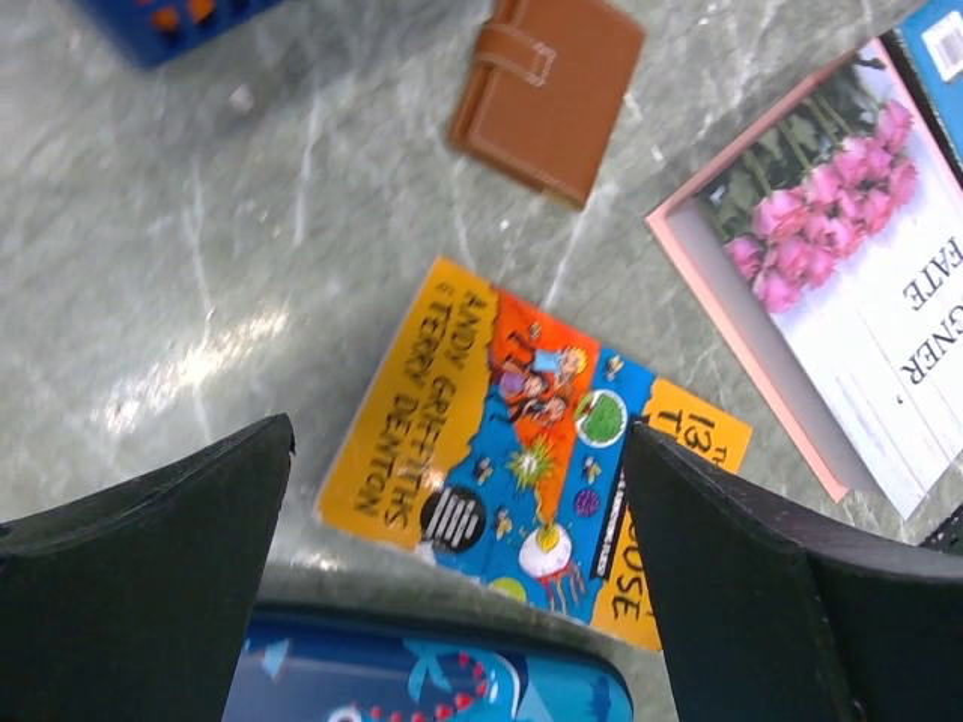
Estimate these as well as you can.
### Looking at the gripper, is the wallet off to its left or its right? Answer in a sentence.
I'm going with right.

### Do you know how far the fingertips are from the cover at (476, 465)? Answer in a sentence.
It's 12.9 cm.

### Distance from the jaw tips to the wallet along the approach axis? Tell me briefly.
Roughly 21.8 cm ahead of the tips.

